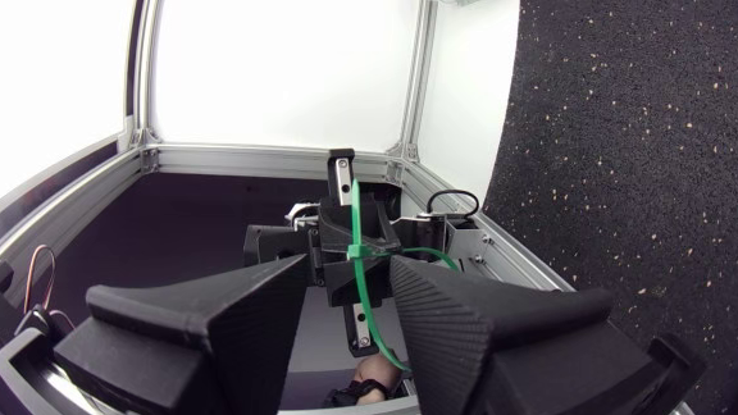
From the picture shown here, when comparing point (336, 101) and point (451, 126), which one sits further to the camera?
point (336, 101)

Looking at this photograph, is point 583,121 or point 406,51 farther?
point 406,51

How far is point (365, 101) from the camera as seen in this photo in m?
0.756

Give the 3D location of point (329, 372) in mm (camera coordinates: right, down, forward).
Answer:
(-177, 801, 1241)

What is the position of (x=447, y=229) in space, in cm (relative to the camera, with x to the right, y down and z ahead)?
(13.1, 3.8, 47.3)

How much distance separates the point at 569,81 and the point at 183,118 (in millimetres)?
847

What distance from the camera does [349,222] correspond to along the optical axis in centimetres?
20.5

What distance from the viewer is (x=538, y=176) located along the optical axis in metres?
0.375

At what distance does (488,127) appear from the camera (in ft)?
1.637

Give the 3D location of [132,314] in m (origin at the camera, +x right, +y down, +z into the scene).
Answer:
(-0.047, 0.023, 0.042)

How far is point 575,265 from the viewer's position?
305 millimetres

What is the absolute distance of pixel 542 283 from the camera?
336 millimetres

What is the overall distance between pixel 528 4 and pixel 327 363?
152.6cm

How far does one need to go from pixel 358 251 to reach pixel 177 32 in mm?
792

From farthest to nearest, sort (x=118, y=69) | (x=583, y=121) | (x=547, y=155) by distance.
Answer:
(x=118, y=69) > (x=547, y=155) > (x=583, y=121)

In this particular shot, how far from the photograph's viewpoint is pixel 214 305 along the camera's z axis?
0.055 metres

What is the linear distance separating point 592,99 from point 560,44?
101mm

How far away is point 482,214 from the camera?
0.501 meters

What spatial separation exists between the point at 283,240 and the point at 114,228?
99.62 inches

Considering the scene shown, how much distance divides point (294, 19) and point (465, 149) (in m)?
0.532

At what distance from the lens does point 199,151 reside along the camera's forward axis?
643 millimetres

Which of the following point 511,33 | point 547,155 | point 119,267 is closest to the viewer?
point 547,155

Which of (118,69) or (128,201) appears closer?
(118,69)
